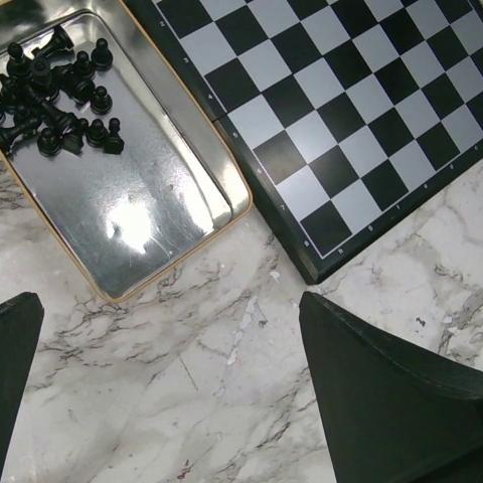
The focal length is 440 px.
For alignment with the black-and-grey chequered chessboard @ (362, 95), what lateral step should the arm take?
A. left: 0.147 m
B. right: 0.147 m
B

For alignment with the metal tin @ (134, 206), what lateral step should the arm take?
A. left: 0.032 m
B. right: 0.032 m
A

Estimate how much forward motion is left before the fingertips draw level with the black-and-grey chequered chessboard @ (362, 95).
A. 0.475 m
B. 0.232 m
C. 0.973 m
B

